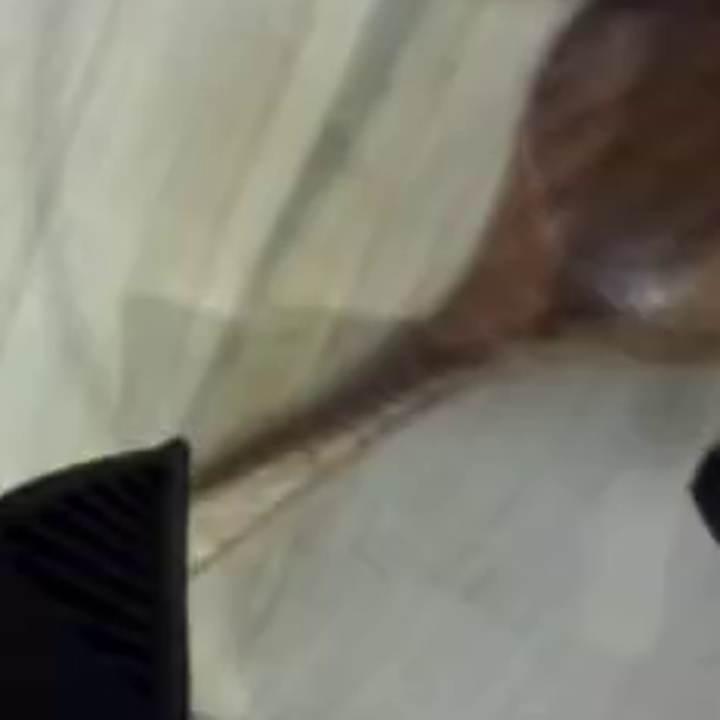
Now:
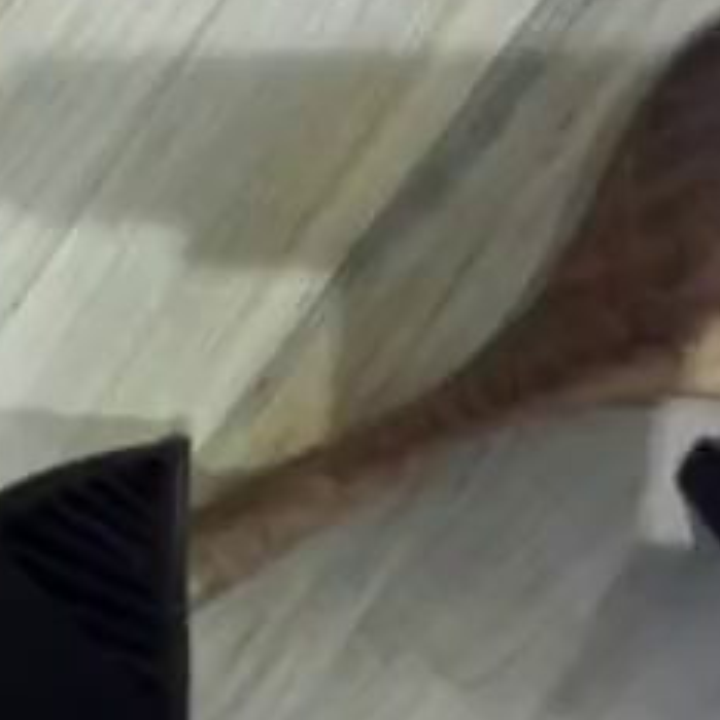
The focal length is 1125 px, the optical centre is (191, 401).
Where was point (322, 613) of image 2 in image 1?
[318, 539]
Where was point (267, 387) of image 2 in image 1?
[231, 350]
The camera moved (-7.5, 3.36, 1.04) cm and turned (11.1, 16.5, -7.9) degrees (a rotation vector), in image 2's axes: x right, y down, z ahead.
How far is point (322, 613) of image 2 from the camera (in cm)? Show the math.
Match in image 1: (318, 539)
Lens distortion: small
Without the rotation = (318, 539) rotated by (-11.1, -16.5, 7.9) degrees = (-48, 767)
Parallax in x = -48 - 322 = -370 px
Pixels from centre = -48 - 191 = -239 px
Depth = (focal length * move right - pixels from centre * move ahead) / parallax = (1125 * (-7.5) - (-239) * 1.04) / (-370) = (-8437.5 - (-248.56)) / (-370) = -8188.94 / (-370) = 22.1 cm
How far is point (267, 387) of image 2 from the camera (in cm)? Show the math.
Match in image 1: (231, 350)
Lens distortion: small
Without the rotation = (231, 350) rotated by (-11.1, -16.5, 7.9) degrees = (-109, 555)
Parallax in x = -109 - 267 = -376 px
Pixels from centre = -109 - 191 = -300 px
Depth = (focal length * move right - pixels from centre * move ahead) / parallax = (1125 * (-7.5) - (-300) * 1.04) / (-376) = (-8437.5 - (-312)) / (-376) = -8125.5 / (-376) = 21.6 cm
